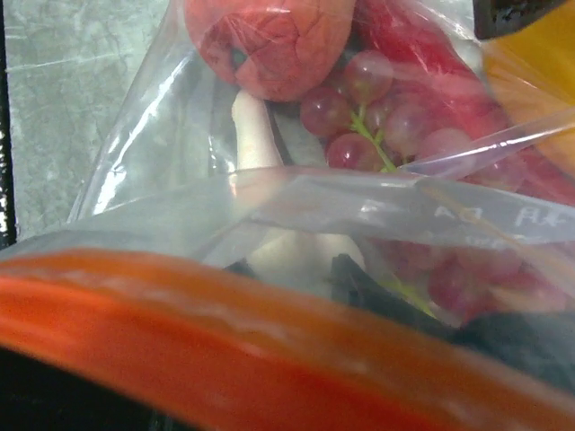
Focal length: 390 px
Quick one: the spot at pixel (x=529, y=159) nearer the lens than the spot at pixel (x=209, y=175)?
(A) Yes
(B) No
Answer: (A) Yes
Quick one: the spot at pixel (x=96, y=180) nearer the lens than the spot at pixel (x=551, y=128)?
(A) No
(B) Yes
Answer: (A) No
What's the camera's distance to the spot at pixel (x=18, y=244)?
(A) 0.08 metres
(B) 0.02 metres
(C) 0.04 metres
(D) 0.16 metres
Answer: (D) 0.16 metres
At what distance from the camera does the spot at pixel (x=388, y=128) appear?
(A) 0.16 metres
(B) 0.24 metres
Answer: (A) 0.16 metres
